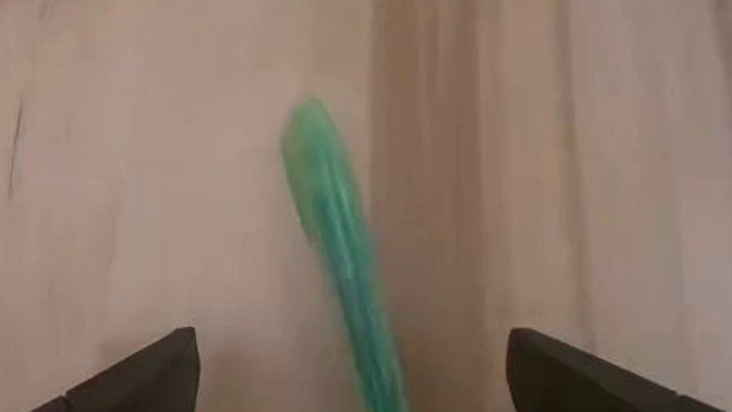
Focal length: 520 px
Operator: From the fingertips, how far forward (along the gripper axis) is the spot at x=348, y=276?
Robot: 2.2 cm
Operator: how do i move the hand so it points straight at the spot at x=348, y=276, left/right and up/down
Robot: 0.1 cm left, 0.8 cm up
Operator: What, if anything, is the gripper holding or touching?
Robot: The gripper doesn't appear to be holding anything.
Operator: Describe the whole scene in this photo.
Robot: A long, slim, shiny green object lies on a pale surface with wood grain, running out of view at the bottom edge. Two dark gripper fingers reach in from the lower left and lower right. The picture is somewhat blurry.
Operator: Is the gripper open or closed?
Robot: It is open.
